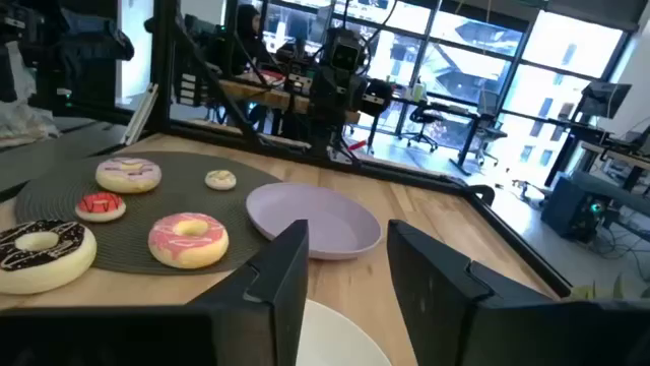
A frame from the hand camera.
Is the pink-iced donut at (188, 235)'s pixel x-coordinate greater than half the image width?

No.

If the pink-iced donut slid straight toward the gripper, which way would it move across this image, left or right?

Right.

